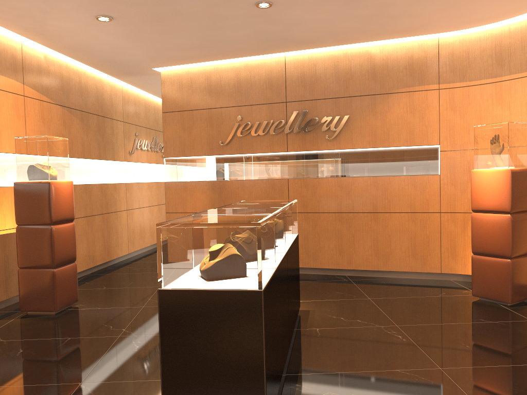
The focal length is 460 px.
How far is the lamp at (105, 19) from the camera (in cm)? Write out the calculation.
Edge pixels: (96, 18), (112, 18)
Actual size ≈ 18.5 cm
Apparent size = 112 − 96 = 16 px
Distance = focal length × actual size ÷ apparent size = 460 × 18.5 ÷ 16 = 531.9 cm
